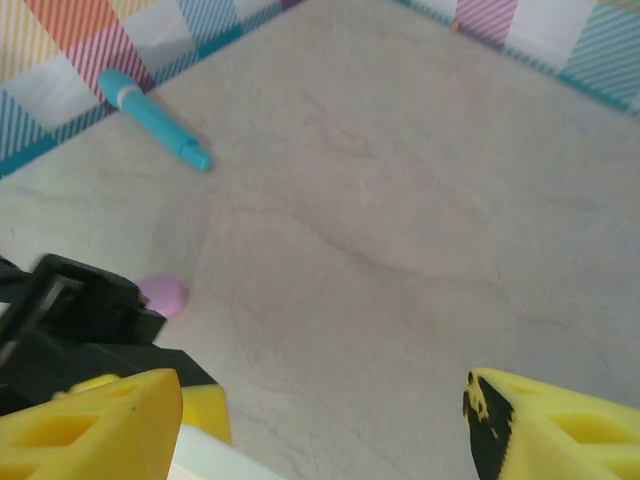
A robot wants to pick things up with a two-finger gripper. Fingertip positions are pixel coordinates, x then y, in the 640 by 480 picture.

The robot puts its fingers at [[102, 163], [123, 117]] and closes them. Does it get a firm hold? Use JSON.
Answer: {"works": false, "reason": "finger_hits_object"}

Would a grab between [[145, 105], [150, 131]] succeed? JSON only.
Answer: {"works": false, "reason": "too_narrow"}

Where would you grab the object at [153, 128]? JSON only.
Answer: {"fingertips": [[140, 137], [172, 114]]}

